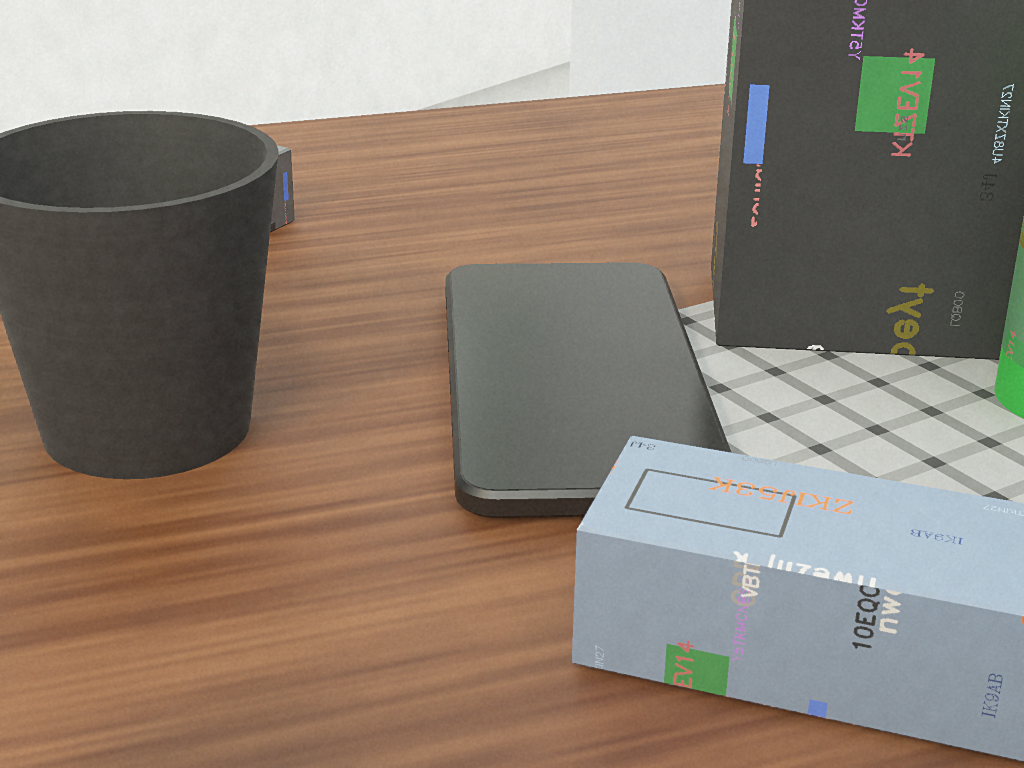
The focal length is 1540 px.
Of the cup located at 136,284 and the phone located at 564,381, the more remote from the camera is the phone.
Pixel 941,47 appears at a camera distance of 43.9 cm.
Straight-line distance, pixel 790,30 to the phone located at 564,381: 11.9 cm.
